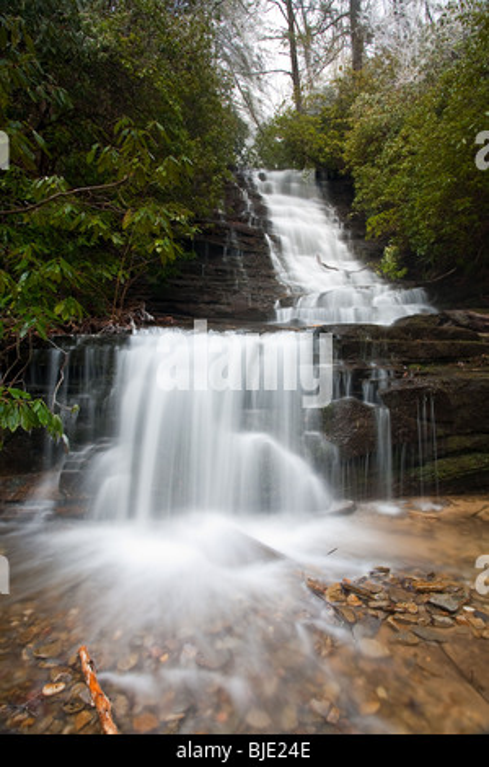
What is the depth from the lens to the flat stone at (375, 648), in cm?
191.5
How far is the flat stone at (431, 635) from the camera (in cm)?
201.8
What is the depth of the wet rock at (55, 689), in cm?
168.5
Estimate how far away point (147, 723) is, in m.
1.54
